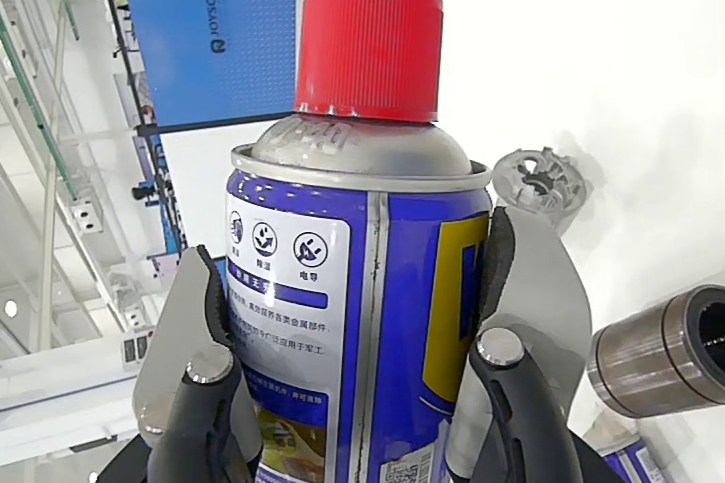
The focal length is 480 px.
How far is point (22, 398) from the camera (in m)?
3.760
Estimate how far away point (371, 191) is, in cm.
9.2
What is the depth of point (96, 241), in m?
5.656
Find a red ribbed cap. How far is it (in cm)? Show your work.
Location: (369, 45)
Endpoints: (301, 43), (439, 56)
Size in the image = √((439 − 301)² + (56 − 43)²) = 139 px
Actual size ≈ 3.0 cm
Depth = focal length × actual size ÷ size in the image = 480 × 3.0 ÷ 139 = 10.4 cm
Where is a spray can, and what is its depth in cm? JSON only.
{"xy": [356, 210], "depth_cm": 9.1}
